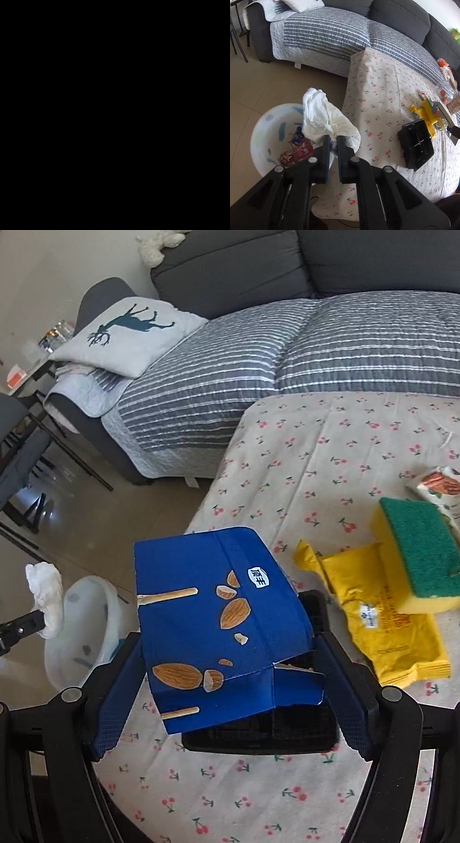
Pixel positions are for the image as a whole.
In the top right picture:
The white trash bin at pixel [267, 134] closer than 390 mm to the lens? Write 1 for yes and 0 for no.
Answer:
1
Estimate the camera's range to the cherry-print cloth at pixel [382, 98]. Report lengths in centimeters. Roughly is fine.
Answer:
About 29 cm from the camera.
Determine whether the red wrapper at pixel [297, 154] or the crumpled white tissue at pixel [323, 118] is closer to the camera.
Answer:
The nearer one is the crumpled white tissue.
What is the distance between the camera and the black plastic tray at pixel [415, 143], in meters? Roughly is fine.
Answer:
Somewhere near 0.22 m.
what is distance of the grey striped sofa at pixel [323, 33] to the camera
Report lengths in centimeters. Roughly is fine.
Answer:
About 40 cm from the camera.
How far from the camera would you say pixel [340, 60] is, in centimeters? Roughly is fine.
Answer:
I'd say 51 cm.
